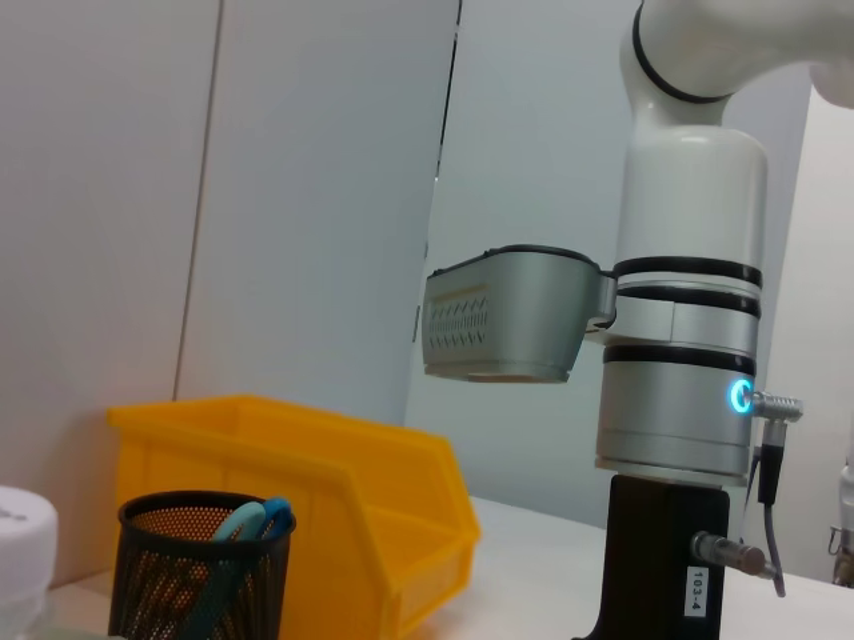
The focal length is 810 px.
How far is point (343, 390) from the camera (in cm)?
84.0
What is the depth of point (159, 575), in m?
0.356
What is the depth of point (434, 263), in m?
0.963
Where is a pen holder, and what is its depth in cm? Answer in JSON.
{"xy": [182, 586], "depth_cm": 35.5}
